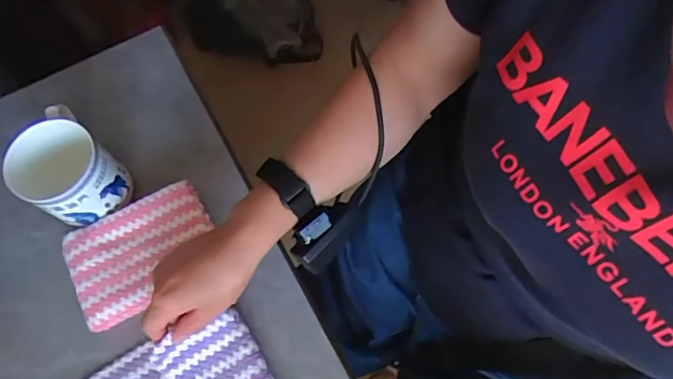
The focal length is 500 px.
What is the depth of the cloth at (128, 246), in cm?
50.4
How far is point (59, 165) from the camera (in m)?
0.46
